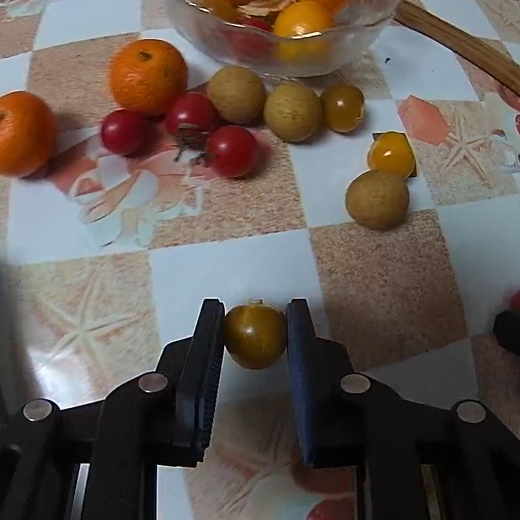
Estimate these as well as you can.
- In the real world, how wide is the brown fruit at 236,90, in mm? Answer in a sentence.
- The brown fruit at 236,90 is approximately 23 mm in width.
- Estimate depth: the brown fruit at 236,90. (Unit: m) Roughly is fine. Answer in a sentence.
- Along the camera's viewing axis, the brown fruit at 236,90 is 0.16 m out.
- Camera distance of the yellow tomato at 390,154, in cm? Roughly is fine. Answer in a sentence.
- The distance between the lens and the yellow tomato at 390,154 is 16 cm.
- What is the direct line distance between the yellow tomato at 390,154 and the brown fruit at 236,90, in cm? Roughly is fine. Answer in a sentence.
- The distance separating the yellow tomato at 390,154 and the brown fruit at 236,90 is roughly 7 cm.
